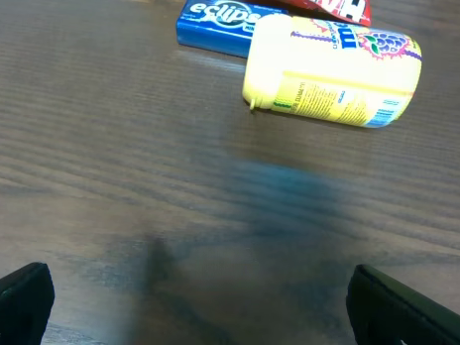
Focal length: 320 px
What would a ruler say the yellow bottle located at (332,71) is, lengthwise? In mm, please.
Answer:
92
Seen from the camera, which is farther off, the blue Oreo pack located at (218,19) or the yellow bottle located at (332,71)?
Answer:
blue Oreo pack
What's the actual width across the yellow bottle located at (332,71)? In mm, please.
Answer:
54
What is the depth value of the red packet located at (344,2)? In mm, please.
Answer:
246
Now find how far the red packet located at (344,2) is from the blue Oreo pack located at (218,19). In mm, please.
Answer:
101
